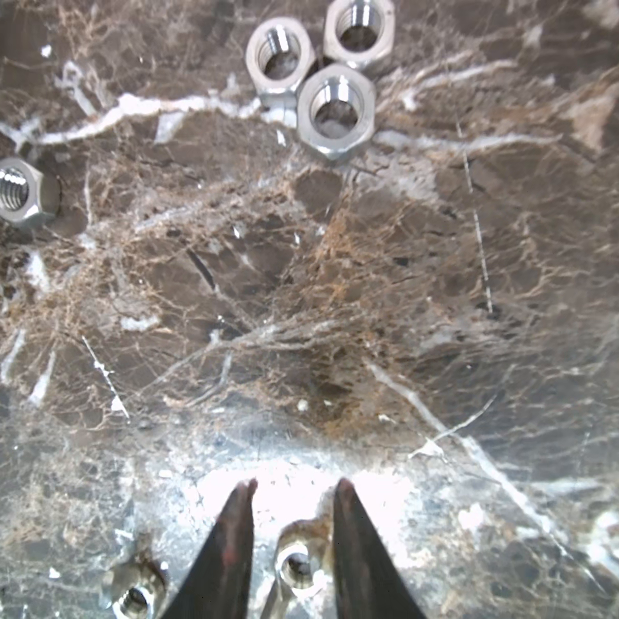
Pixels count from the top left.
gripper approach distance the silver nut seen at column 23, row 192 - 7 centimetres.
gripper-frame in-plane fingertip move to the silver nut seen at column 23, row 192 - Go 10 centimetres to the left and 7 centimetres up.
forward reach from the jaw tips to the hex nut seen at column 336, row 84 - 6 centimetres.
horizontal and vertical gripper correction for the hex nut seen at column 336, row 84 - 1 centimetre to the right, 10 centimetres up.
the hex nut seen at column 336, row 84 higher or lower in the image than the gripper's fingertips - Higher.
